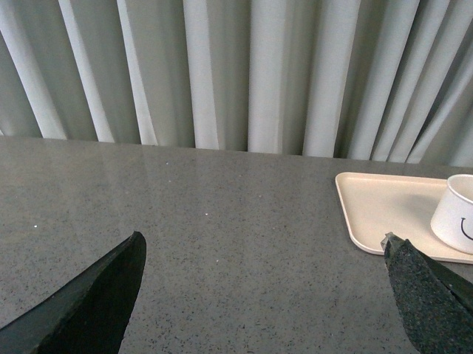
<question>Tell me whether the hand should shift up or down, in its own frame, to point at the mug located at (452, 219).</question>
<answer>down</answer>
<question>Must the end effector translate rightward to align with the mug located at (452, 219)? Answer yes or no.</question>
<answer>yes</answer>
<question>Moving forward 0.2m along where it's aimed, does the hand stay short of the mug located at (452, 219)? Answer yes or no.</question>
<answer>yes</answer>
